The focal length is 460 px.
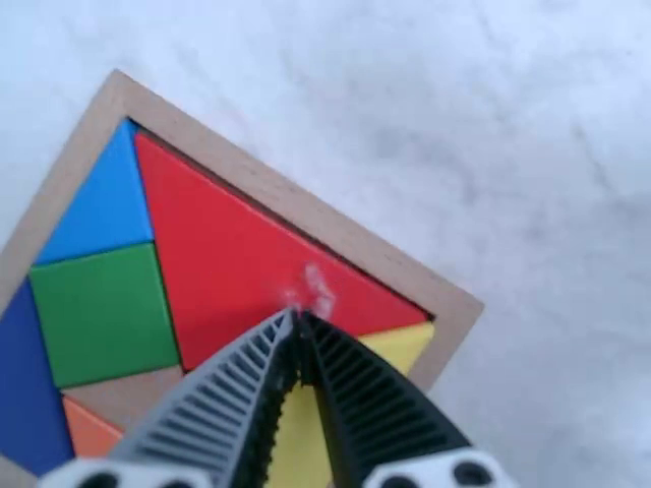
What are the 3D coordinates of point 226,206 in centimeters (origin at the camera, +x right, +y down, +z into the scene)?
(-2.8, -1.1, 12.9)

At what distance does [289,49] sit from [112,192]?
2.54 inches

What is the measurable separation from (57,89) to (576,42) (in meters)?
0.149

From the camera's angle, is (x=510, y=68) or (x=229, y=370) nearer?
(x=229, y=370)

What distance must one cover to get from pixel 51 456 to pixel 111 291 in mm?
51

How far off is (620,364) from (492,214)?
5.7 centimetres

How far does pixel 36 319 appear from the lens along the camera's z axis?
0.130 meters

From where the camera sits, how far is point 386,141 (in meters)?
0.132

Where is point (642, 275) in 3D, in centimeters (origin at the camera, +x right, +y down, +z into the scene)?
(9.0, 0.8, 13.1)

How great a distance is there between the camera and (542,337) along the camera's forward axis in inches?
5.21

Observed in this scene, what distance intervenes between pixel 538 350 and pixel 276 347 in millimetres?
77

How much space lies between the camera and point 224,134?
0.133 meters

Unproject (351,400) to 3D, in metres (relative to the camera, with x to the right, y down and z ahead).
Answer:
(0.005, 0.032, 0.095)

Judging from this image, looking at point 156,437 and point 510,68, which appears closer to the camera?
point 156,437

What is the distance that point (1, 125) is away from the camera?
13.4cm

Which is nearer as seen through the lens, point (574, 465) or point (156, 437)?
point (156, 437)

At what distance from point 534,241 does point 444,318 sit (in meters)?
0.034

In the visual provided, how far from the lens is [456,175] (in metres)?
0.132

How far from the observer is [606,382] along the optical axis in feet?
0.434

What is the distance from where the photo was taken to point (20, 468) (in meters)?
0.131

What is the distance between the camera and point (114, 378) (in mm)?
130
